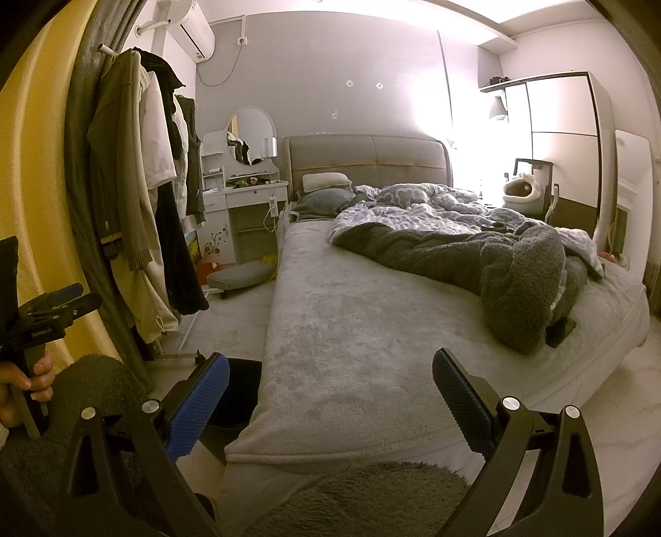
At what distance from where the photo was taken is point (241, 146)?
6.199ft

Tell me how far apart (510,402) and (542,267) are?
381 mm

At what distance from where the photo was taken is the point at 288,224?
1495mm

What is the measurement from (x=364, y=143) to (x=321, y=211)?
36.68 inches

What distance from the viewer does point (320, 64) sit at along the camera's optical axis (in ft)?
5.585

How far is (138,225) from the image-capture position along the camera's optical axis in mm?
538

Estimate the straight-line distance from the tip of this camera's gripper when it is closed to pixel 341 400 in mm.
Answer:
211

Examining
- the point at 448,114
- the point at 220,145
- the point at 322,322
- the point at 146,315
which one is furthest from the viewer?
the point at 448,114

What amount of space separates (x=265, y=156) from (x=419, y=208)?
4.110ft

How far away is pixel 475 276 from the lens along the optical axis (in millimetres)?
501

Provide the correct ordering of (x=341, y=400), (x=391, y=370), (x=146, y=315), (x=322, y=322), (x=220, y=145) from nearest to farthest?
(x=341, y=400) < (x=391, y=370) < (x=322, y=322) < (x=146, y=315) < (x=220, y=145)

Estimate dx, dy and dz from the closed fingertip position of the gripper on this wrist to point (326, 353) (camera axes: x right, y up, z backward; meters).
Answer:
(-0.008, -0.084, -0.261)

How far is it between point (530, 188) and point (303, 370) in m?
2.192

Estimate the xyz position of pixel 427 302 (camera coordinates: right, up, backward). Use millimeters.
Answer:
(205, -53, -510)

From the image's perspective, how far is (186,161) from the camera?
1.009 m

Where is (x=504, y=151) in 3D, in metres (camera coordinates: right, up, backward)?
(1.769, 1.288, -1.907)

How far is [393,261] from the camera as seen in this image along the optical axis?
2.255 feet

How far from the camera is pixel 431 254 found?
0.602 metres

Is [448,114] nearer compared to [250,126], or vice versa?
[250,126]

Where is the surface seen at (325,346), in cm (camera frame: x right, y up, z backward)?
(-0.9, -11.3, -40.7)

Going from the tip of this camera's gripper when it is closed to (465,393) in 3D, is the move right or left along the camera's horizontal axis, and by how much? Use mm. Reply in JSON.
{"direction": "right", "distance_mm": 49}

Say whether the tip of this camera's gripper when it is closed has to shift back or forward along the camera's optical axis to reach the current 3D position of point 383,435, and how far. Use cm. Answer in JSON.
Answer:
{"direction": "forward", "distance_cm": 12.2}

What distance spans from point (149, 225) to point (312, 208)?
1.040 metres

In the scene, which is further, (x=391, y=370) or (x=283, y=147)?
(x=283, y=147)

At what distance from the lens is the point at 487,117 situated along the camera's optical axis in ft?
6.725

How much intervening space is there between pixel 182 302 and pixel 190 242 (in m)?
1.071

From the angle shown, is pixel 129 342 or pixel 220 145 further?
pixel 220 145
